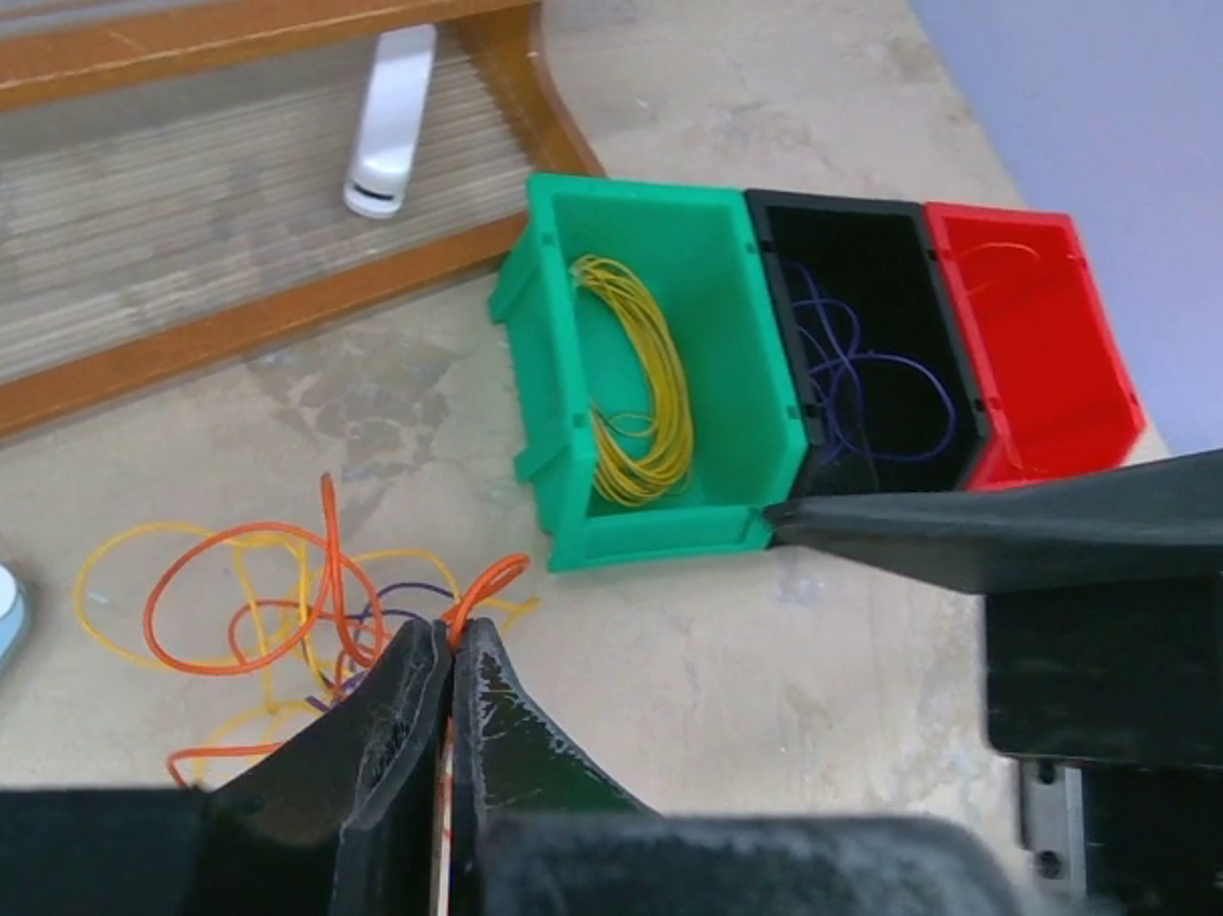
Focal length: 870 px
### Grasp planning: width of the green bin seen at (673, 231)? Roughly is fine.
Just about 130 millimetres.

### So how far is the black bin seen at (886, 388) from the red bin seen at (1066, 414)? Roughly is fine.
Around 127 millimetres.

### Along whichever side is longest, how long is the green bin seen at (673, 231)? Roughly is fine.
Best guess, 183 millimetres.

